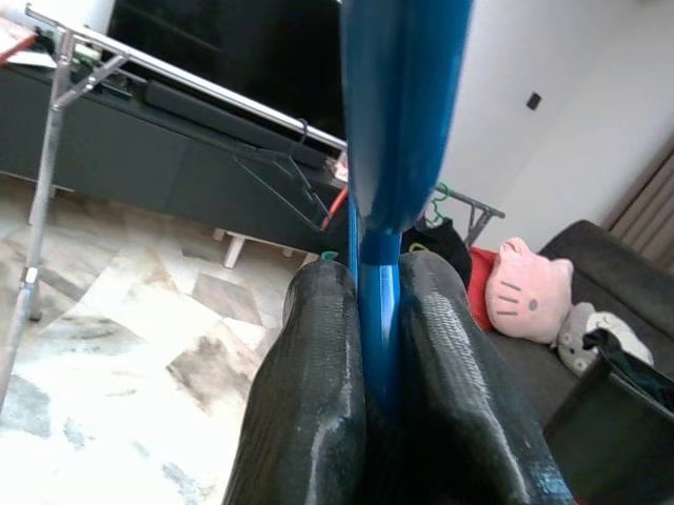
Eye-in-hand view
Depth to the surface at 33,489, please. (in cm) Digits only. 82.9
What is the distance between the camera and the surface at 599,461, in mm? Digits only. 873
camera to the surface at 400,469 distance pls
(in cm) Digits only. 6.4
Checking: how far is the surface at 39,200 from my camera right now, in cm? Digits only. 84.6
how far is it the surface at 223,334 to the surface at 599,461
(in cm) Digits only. 112.1
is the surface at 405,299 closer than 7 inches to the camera yep
